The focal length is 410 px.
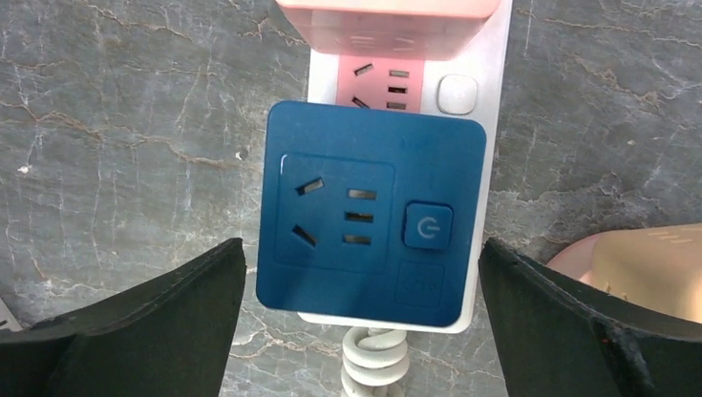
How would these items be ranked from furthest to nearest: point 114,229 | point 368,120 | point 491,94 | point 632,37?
1. point 114,229
2. point 632,37
3. point 491,94
4. point 368,120

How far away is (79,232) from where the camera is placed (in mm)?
210

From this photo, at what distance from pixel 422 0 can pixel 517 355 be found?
0.318 ft

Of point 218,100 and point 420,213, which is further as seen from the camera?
point 218,100

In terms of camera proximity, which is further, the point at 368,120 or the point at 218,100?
the point at 218,100

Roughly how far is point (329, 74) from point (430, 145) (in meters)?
0.072

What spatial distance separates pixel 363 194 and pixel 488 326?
13.8cm

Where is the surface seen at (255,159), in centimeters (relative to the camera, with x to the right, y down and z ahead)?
(-4.6, -1.9, 20.1)

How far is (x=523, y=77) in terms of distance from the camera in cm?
19.1

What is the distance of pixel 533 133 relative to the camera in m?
0.194

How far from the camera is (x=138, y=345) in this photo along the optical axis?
8.1cm

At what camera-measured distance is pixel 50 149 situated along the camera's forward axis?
8.04 inches

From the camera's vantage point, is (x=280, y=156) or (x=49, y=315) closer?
(x=280, y=156)

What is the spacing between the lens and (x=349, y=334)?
191mm

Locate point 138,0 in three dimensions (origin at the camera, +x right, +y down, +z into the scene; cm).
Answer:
(-9.7, -9.1, 19.2)

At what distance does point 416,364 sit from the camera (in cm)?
21.4

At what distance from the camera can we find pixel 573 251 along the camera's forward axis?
0.193m

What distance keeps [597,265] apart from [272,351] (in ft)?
0.525

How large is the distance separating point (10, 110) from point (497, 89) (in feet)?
0.736

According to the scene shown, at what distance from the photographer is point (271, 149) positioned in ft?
0.365

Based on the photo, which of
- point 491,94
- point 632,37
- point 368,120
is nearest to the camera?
point 368,120

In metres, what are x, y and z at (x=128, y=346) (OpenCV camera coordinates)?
(-0.041, 0.027, 0.077)
